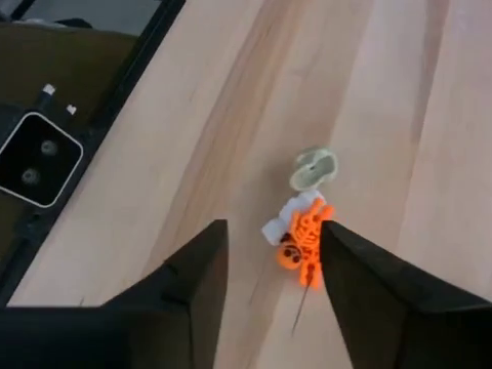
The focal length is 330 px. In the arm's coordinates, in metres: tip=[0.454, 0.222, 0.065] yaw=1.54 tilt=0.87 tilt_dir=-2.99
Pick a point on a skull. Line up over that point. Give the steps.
Skull: pixel (314, 168)
Where the gripper would land: (296, 277)
Gap right in the picture: about 0.013 m
Gap up in the picture: about 0.051 m
Picture right, in the arm's axes = (cos(yaw), sin(yaw)) = (cos(1.54), sin(1.54)) = (0.031, 1.000)
Picture up, in the arm's axes = (-sin(yaw), cos(yaw)) = (-1.000, 0.031)
Move = gap right * picture right + gap up * picture up = 0.013 * (0.031, 1.000) + 0.051 * (-1.000, 0.031) = (-0.051, 0.015) m
New position = tip + move = (0.454, 0.222) + (-0.051, 0.015) = (0.403, 0.237) m
Length of the move = sqrt((-0.051)^2 + 0.015^2) = 0.053 m
Lined up before the move (within 0.02 m)? 0.053 >= 0.02, so no
